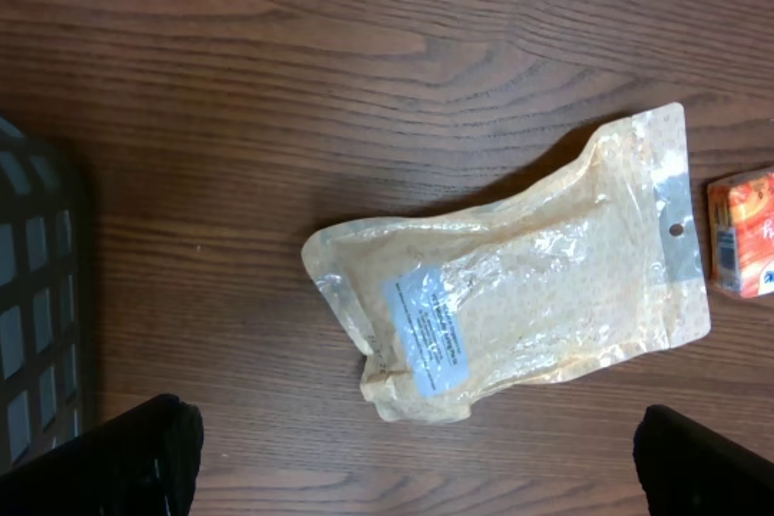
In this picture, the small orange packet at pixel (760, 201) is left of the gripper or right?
Right, as far as I can tell.
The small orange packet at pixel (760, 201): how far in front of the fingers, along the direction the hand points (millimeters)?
About 197 mm along the axis.
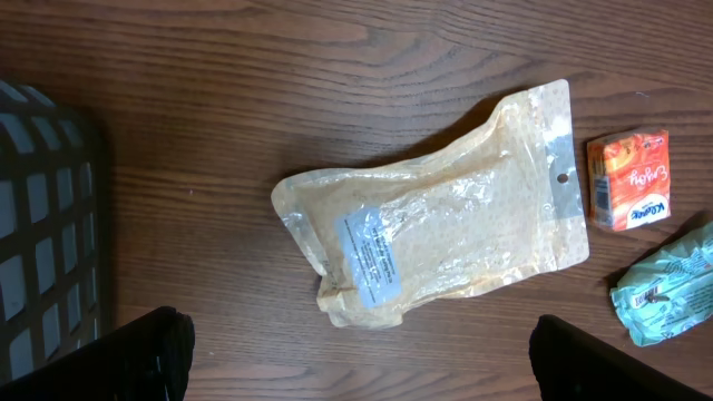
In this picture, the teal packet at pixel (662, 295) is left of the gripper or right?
Right, as far as I can tell.
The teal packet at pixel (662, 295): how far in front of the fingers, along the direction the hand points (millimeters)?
About 181 mm along the axis.
